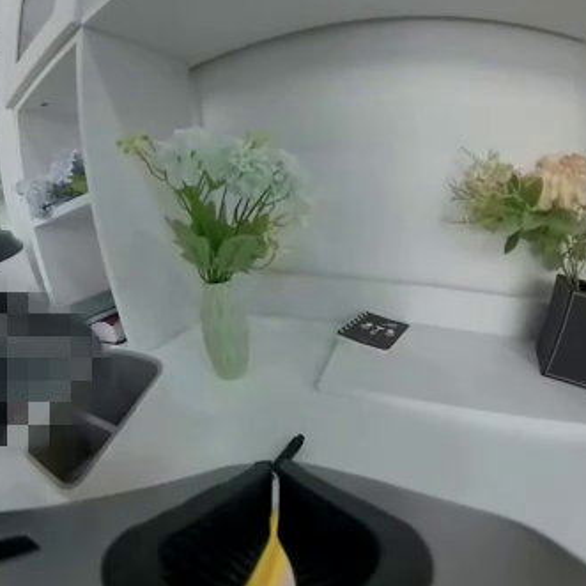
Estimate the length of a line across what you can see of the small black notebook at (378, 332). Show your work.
Actual size ~ 8.5 cm
Edge pixels: (345, 322), (399, 339)
Size in the image = sqrt((399 - 345)**2 + (339 - 322)**2) = 57 px
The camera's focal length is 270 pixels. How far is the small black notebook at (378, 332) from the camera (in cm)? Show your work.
Depth = focal length * actual size / size in the image = 270 * 8.5 / 57 = 40.3 cm
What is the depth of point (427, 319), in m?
0.406
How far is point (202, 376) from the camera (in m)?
0.357
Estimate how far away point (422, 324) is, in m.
0.407
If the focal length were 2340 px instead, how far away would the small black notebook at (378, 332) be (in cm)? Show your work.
Depth = focal length * actual size / size in the image = 2340 * 8.5 / 57 = 348.9 cm
